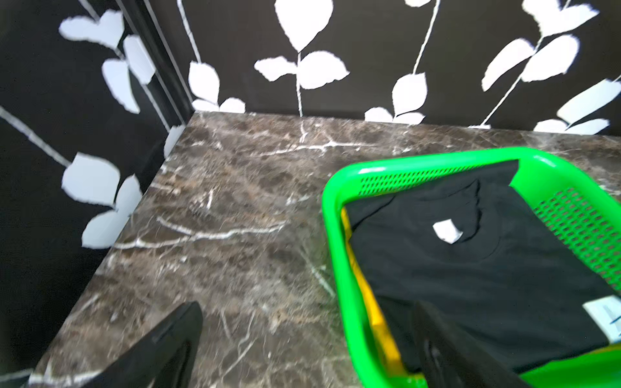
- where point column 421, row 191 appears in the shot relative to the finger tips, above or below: above
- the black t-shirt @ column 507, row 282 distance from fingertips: 30.6 centimeters
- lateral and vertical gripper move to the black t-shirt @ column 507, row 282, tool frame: right: 24.7 centimeters, then down: 12.8 centimeters
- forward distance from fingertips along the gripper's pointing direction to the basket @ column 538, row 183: 23.3 centimeters
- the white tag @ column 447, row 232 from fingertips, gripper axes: right: 20.0 centimeters, then down: 10.2 centimeters, then forward: 18.6 centimeters
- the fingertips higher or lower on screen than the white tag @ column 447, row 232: lower
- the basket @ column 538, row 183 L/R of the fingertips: right
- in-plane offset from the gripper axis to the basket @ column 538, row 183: right: 35.0 centimeters, then down: 5.4 centimeters
